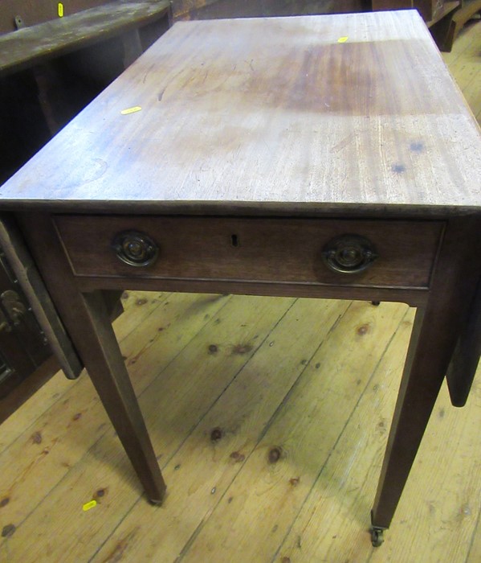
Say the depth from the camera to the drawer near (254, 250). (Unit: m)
0.896 m.
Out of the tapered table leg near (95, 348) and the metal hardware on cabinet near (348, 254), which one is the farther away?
The tapered table leg.
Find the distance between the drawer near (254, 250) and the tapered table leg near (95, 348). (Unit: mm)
308 mm.
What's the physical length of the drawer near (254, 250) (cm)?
45.9 cm.
